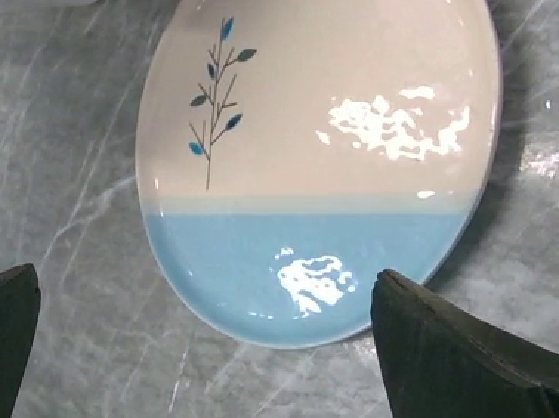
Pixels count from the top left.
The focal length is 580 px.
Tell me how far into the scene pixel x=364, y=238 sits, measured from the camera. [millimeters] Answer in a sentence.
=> Pixel x=364, y=238 sits about 257 millimetres away.
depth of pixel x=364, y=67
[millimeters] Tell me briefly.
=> Depth: 264 millimetres.
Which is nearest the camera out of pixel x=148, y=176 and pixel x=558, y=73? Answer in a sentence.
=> Pixel x=558, y=73 is in front.
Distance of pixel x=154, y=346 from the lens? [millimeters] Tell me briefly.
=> Around 341 millimetres.
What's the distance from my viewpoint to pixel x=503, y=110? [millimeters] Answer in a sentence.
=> It's 225 millimetres away.
